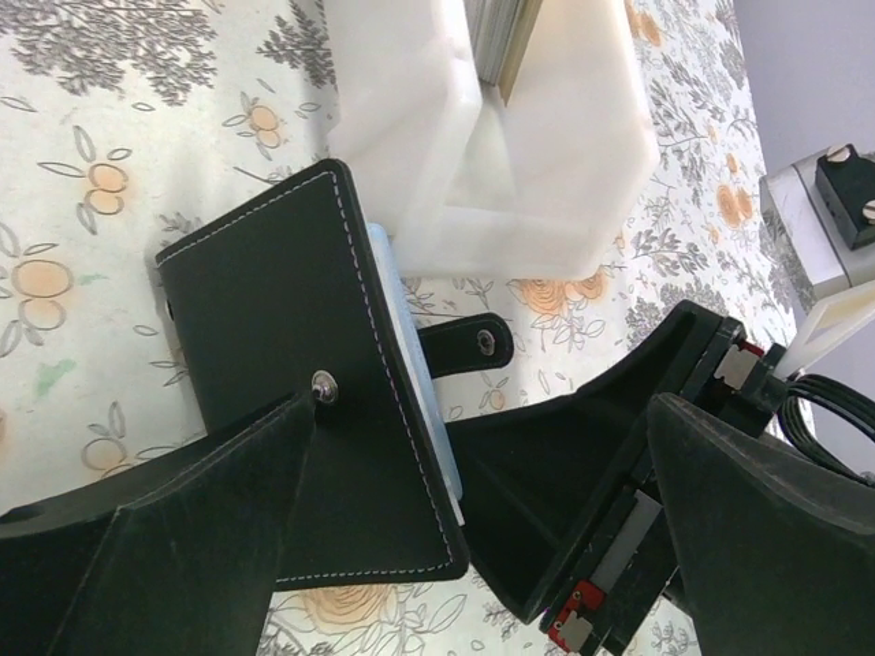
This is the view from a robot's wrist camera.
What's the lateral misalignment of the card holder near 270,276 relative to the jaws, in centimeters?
The lateral shift required before the jaws line up with the card holder near 270,276 is 5.4 cm left.
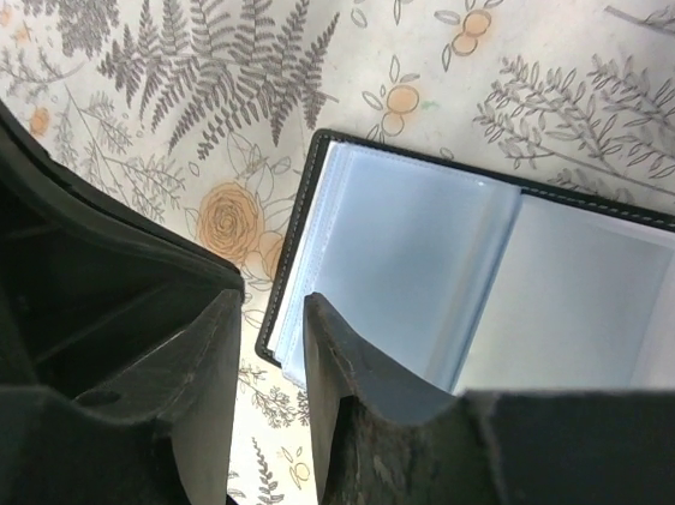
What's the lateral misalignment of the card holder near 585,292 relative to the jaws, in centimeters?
The lateral shift required before the jaws line up with the card holder near 585,292 is 10.1 cm right.
